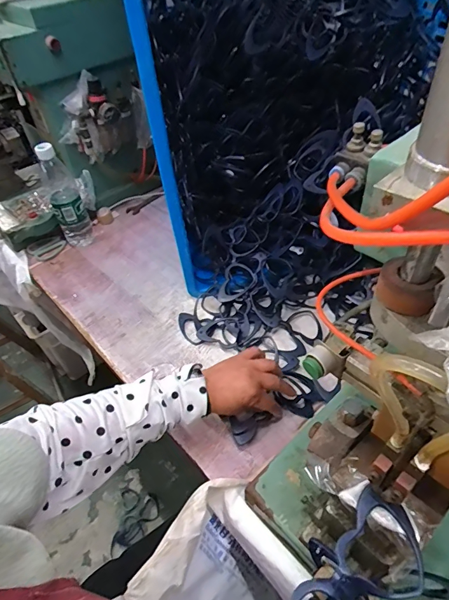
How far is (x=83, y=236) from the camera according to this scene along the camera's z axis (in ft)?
2.995

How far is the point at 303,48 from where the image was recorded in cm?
62.7

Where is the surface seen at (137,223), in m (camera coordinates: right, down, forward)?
(-0.219, -0.190, 0.971)

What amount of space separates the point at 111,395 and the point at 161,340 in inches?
9.11

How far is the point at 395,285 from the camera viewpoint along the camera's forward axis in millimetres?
225

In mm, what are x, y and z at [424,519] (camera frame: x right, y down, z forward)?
(150, 164, 291)

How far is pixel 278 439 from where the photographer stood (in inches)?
21.31

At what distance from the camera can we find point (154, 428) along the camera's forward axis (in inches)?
18.11

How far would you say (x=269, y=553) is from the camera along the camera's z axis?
444mm

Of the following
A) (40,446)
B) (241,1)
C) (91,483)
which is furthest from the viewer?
(241,1)

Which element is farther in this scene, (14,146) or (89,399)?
(14,146)

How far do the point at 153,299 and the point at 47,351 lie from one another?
31.11 inches

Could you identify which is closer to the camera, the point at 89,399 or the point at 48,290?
the point at 89,399

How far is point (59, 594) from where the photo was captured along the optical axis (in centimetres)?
27.4

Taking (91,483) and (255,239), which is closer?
(91,483)

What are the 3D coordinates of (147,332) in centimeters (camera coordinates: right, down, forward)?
(-13.8, 5.8, 69.8)

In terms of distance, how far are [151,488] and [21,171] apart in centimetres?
101.3

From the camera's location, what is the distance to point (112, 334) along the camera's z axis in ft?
2.289

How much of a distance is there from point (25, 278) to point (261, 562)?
691 mm

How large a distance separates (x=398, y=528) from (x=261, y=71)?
67.2 cm

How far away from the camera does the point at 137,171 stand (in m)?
0.986

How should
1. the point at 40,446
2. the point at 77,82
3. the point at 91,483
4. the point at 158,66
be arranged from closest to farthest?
the point at 40,446, the point at 91,483, the point at 158,66, the point at 77,82

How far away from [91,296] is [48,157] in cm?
28.6
